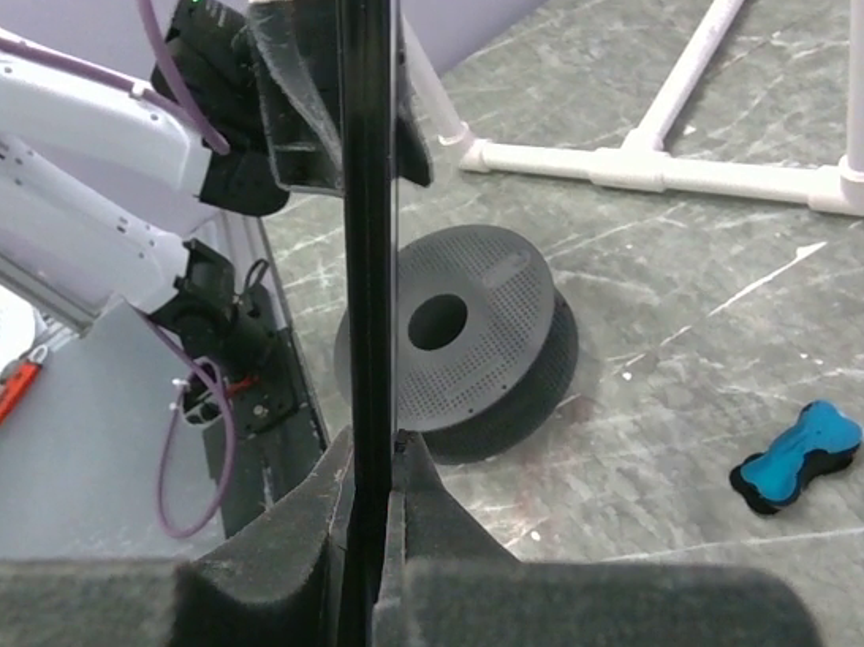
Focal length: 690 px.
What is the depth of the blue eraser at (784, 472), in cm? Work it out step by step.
Real span ≈ 8.2 cm
Opposite edges: (747, 505), (847, 418)
Apparent span = √((847 − 747)² + (505 − 418)²) = 133 px
Distance = focal length × real span / apparent span = 690 × 8.2 / 133 = 42.5 cm
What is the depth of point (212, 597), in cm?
3.8
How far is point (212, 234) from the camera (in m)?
0.931
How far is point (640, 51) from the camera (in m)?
0.717
